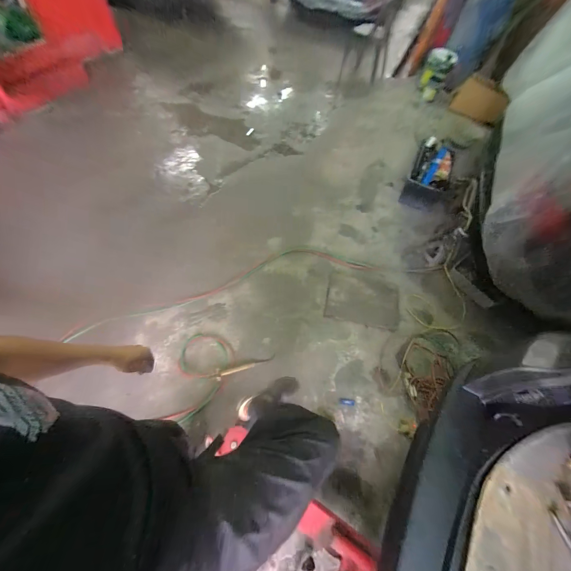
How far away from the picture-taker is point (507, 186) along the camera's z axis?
120.7 centimetres

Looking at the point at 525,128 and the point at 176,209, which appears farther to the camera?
the point at 176,209

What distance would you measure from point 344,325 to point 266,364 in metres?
0.50

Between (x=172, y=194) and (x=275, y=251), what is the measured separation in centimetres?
104.5

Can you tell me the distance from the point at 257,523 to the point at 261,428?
19.4cm

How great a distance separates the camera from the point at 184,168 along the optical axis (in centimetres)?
212.8

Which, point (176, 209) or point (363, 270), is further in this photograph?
point (176, 209)

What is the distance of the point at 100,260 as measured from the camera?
1.79 metres

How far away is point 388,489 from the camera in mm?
1168

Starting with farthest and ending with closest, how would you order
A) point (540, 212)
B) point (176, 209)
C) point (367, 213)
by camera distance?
point (176, 209), point (367, 213), point (540, 212)

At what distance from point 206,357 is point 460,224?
180.4cm

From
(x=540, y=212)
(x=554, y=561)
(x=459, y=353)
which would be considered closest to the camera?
(x=554, y=561)

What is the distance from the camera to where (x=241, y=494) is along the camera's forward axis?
0.49 metres

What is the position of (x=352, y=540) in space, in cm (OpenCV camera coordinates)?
(23.6, 89.5, 88.9)

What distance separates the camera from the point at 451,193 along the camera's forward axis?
1.82 meters

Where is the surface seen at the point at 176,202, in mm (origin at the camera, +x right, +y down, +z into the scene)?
(-893, -677, 2073)

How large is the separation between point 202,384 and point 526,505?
1.18m

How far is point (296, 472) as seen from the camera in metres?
0.51

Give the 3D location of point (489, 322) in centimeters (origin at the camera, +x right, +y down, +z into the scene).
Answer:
(125.6, 22.9, 155.9)

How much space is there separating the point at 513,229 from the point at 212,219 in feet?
6.08

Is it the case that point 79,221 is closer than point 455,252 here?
No

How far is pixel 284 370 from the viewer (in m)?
1.35

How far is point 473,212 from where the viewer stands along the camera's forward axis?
1685mm
